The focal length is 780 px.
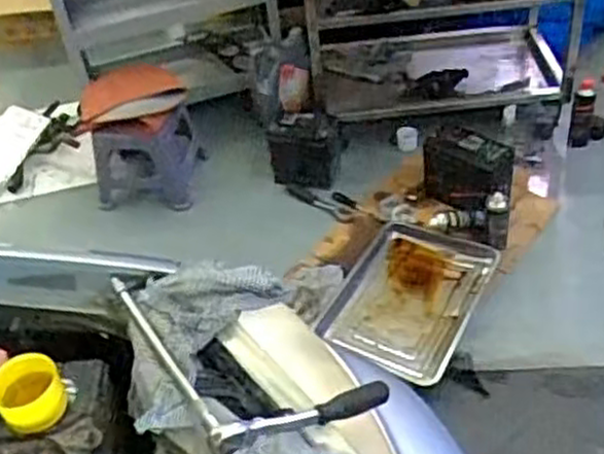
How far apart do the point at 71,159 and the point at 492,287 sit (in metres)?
1.39

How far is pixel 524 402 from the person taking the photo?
1725 mm

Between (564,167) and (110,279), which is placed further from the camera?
(564,167)

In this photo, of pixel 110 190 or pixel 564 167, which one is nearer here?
pixel 564 167

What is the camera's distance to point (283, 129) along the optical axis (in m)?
2.43

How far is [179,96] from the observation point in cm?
227.7

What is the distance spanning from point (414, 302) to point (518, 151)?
0.53 m

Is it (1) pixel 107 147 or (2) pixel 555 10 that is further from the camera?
(1) pixel 107 147

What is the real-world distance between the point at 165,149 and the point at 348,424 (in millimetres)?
1583

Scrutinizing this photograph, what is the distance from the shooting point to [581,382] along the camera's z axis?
69.41 inches

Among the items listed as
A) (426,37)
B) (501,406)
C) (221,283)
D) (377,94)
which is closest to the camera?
(221,283)

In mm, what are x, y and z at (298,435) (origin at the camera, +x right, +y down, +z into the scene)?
(-3, 213, 804)

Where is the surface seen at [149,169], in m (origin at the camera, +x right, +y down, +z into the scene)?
(-0.450, -0.171, 2.311)

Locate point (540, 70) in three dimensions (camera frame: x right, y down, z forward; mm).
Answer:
(693, -454, 2253)

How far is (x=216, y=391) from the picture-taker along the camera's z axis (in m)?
0.85

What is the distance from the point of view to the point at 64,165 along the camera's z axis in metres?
2.52

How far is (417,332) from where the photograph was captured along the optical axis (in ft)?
6.29

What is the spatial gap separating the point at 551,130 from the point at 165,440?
5.258 ft

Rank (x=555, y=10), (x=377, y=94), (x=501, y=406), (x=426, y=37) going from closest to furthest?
(x=501, y=406) → (x=555, y=10) → (x=426, y=37) → (x=377, y=94)

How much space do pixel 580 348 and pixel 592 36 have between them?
2.998 ft

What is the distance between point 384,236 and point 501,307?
0.36 metres

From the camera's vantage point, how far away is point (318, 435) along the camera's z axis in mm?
834

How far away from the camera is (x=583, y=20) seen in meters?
2.11
